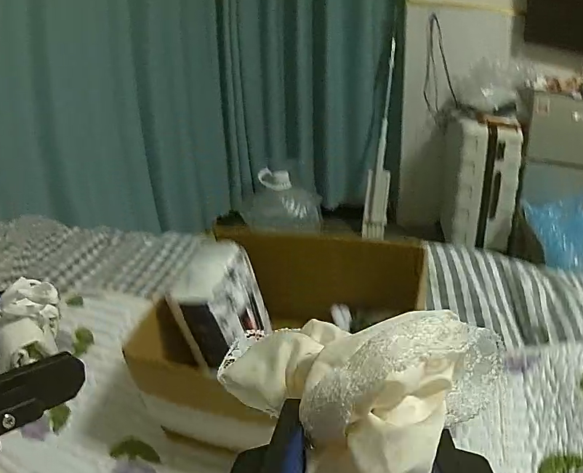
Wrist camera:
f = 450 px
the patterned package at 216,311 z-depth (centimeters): 35.6
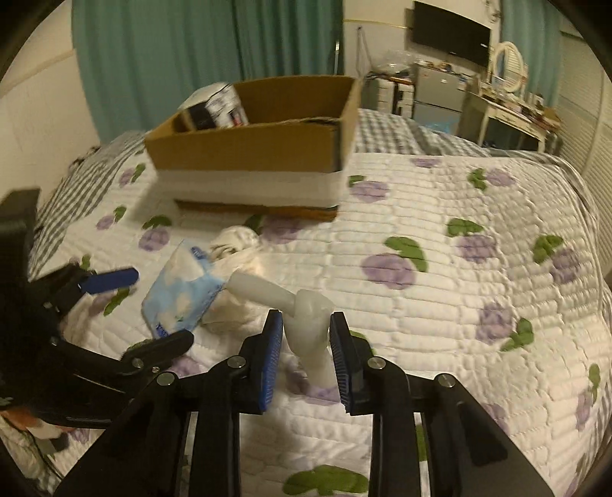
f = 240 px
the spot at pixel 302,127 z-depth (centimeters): 15.8
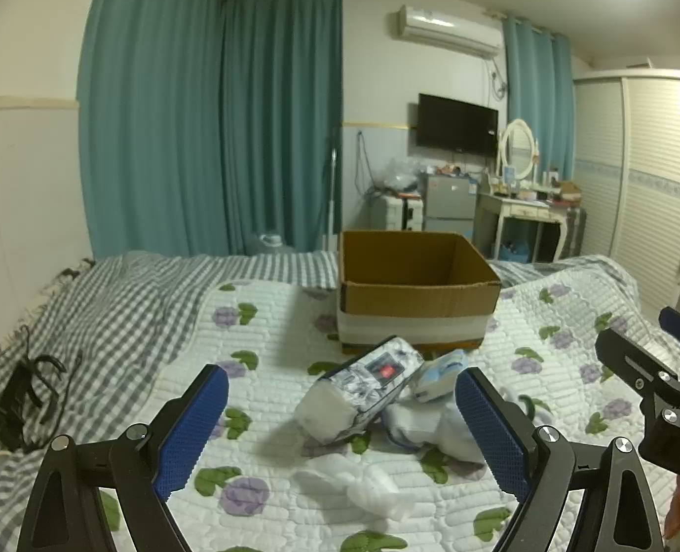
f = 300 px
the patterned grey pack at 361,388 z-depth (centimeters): 24.1
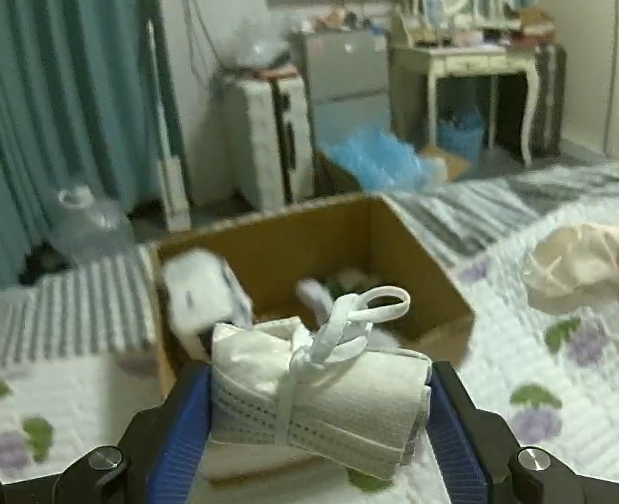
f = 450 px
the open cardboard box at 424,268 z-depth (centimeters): 36.0
